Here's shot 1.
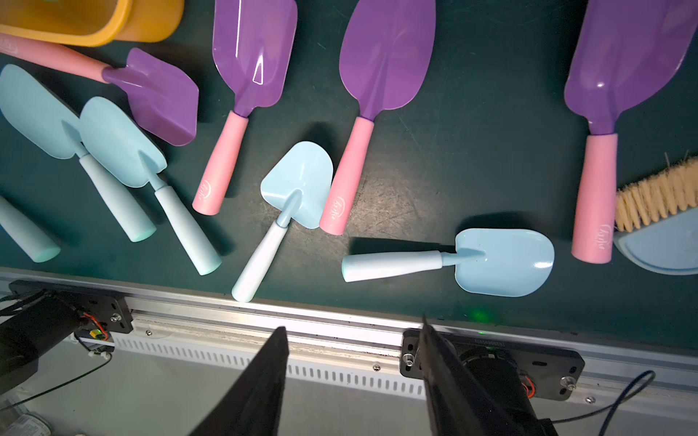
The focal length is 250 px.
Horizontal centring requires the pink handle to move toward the left.
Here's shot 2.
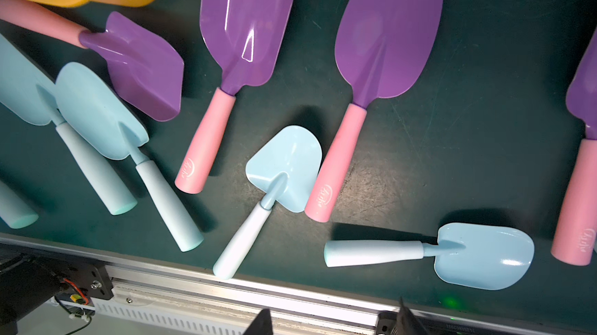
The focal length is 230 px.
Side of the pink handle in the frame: right.
